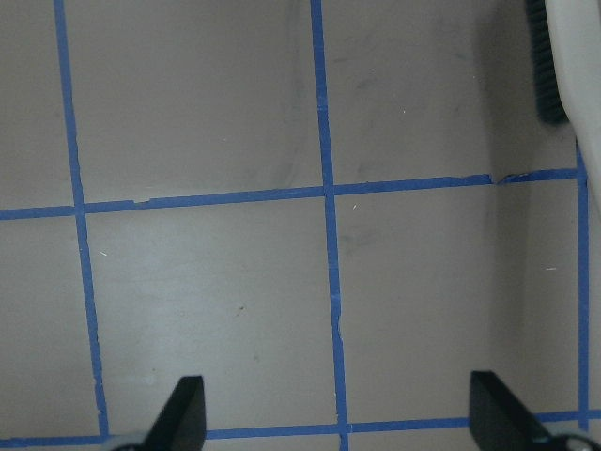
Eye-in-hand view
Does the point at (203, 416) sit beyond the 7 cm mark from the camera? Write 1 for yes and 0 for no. 1
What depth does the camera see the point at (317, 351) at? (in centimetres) About 43.1 cm.
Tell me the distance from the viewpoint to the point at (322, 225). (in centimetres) About 41.9 cm.
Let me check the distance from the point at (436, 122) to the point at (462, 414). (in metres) About 0.289 m.
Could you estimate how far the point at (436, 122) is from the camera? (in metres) About 0.407 m.
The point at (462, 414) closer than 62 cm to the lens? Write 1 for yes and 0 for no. 1
